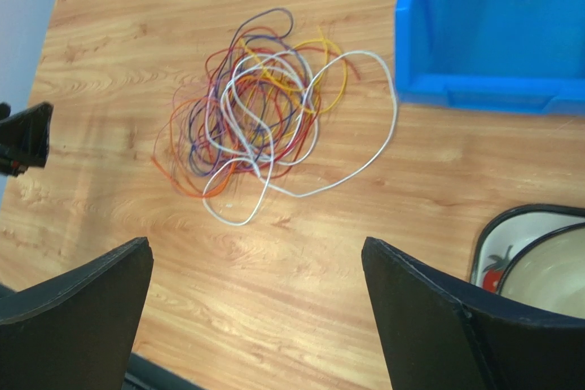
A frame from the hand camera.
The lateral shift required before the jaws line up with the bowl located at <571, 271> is 221 millimeters right.
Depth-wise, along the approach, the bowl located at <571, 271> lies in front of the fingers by 42 millimeters.
